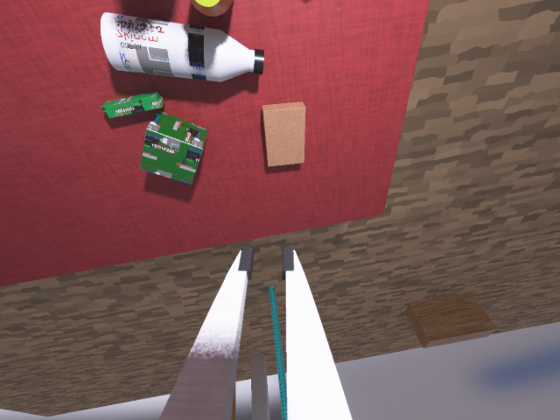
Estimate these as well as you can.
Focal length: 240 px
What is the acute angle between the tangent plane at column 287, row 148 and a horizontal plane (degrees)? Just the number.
0

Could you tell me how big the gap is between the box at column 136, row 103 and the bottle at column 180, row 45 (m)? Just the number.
0.031

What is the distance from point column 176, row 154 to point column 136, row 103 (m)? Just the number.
0.090

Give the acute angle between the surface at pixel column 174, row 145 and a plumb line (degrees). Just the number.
90

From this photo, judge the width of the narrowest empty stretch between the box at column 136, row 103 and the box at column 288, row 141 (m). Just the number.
0.153

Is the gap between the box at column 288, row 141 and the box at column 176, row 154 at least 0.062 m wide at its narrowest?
yes

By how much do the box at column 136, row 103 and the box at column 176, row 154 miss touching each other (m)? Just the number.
0.009

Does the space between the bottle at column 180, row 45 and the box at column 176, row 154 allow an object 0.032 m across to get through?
yes

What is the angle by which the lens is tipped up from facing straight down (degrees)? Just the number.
43

